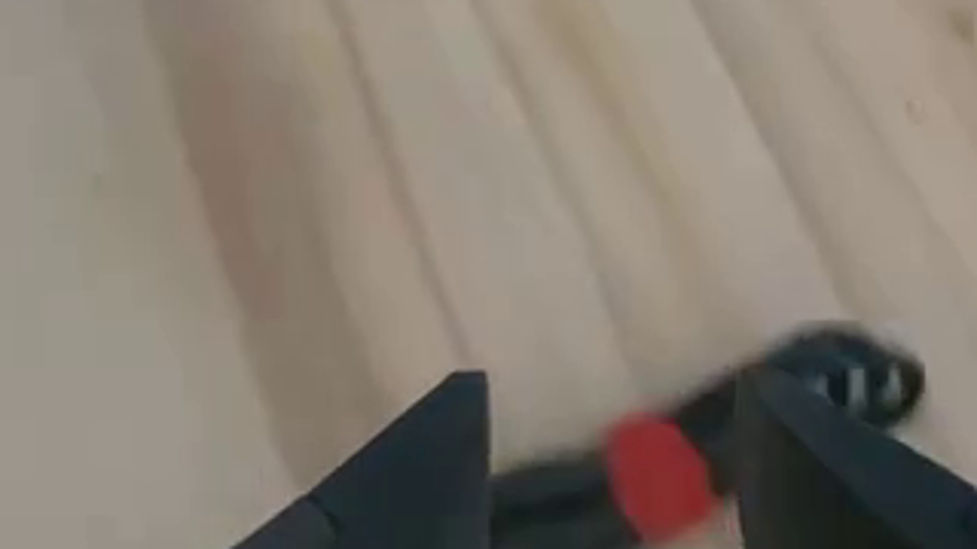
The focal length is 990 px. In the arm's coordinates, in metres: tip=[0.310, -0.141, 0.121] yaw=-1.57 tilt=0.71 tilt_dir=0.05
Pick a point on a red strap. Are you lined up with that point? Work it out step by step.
Red strap: at (661, 477)
Where the gripper would land, going straight down: (593, 504)
Gap right in the image ≈ 0.015 m
Gap up in the image ≈ 0.006 m
Image right, in the arm's axes = (cos(yaw), sin(yaw)) = (cos(-1.57), sin(-1.57)) = (0.001, -1.000)
Image up, in the arm's axes = (-sin(yaw), cos(yaw)) = (1.000, 0.001)
Move = gap right × image right + gap up × image up = 0.015 × (0.001, -1.000) + 0.006 × (1.000, 0.001) = (0.006, -0.015) m
Target = tip + move = (0.310, -0.141) + (0.006, -0.015) = (0.316, -0.156) m
Distance to move = √(0.006² + (-0.015)²) = 0.016 m
Lined up (within 0.02 m)? 0.016 < 0.02, so yes
